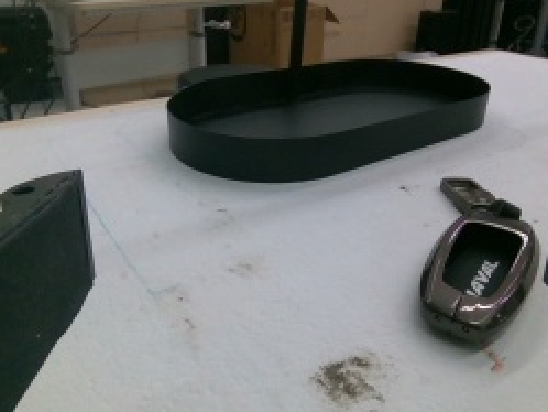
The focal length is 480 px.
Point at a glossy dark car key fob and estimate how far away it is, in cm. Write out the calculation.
Pixel: (478, 272)
Edge pixels: (431, 252), (532, 273)
Size in the image = sqrt((532 - 431)^2 + (273 - 252)^2) = 103 px
Physical size ≈ 4.1 cm
Depth = focal length * physical size / size in the image = 480 * 4.1 / 103 = 19.1 cm
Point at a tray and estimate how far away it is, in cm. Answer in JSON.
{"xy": [278, 126], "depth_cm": 40.3}
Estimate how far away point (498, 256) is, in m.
0.212
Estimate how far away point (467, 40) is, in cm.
226.6
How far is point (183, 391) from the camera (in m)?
0.159
